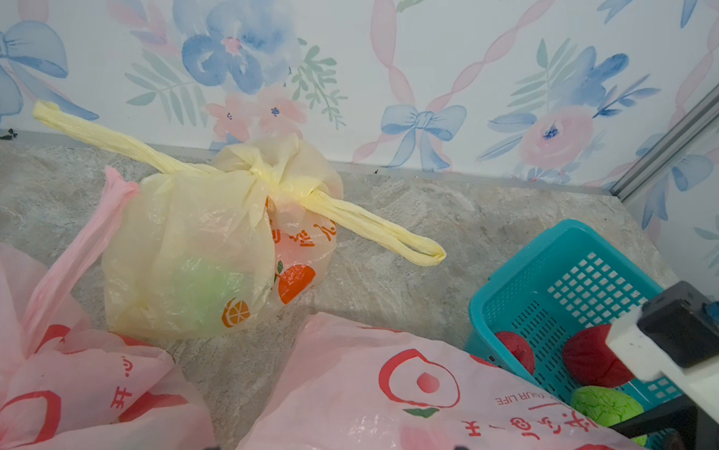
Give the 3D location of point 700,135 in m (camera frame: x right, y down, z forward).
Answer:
(0.611, -0.147, 0.705)

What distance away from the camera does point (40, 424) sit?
171mm

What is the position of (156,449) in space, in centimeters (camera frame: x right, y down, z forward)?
(-13.1, 13.4, 21.1)

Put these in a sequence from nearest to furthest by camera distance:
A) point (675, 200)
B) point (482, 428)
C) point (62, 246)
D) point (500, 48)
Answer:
point (482, 428) < point (62, 246) < point (500, 48) < point (675, 200)

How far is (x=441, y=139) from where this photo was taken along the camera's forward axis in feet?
2.093

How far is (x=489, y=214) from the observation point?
61.7 centimetres

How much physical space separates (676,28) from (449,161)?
13.99 inches

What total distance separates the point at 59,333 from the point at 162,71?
0.346 metres

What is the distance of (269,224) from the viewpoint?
1.100 ft

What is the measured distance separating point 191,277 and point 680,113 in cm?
85.6

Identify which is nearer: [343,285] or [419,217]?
[343,285]

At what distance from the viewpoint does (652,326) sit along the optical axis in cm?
19.9

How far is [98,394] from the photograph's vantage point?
7.94 inches

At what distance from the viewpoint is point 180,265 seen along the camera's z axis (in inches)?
11.64

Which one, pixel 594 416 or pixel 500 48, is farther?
pixel 500 48

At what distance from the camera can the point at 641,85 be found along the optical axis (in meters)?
0.642

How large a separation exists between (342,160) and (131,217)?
1.214 ft

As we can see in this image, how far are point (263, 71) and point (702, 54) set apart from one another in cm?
68.3

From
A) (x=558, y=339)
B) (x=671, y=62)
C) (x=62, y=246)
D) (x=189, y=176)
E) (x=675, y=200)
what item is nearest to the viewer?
(x=189, y=176)

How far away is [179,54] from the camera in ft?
1.511

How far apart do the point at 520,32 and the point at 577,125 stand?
0.230 meters

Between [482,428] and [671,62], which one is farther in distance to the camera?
[671,62]

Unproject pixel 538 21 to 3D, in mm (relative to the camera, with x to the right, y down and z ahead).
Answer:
(242, -258, 534)
